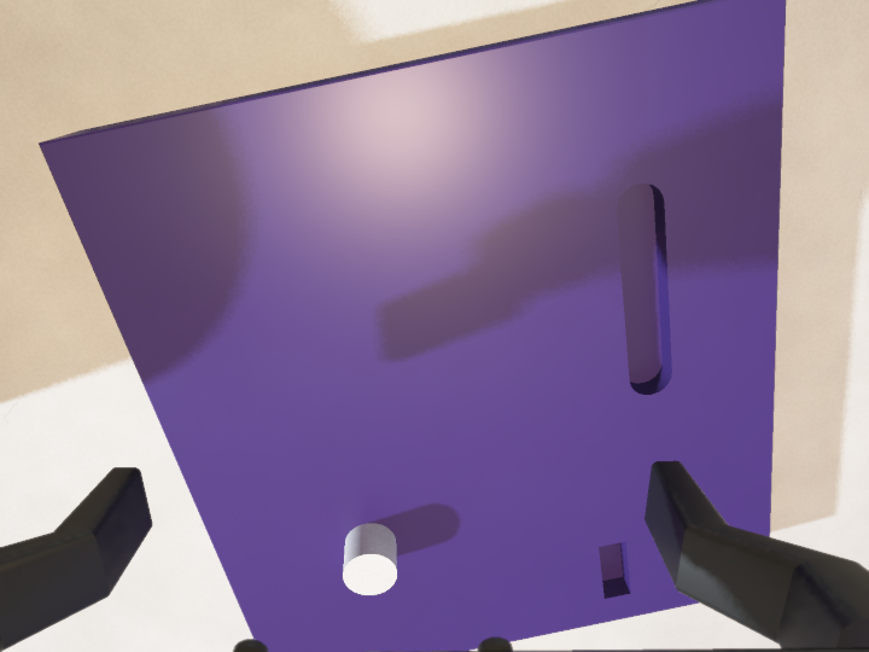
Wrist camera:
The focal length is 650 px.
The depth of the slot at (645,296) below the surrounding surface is 0.7 cm.
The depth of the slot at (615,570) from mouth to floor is 0.7 cm.
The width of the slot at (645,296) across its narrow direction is 1.2 cm.
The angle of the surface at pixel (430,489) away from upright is 90 deg.
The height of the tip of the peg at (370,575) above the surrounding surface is 1.3 cm.
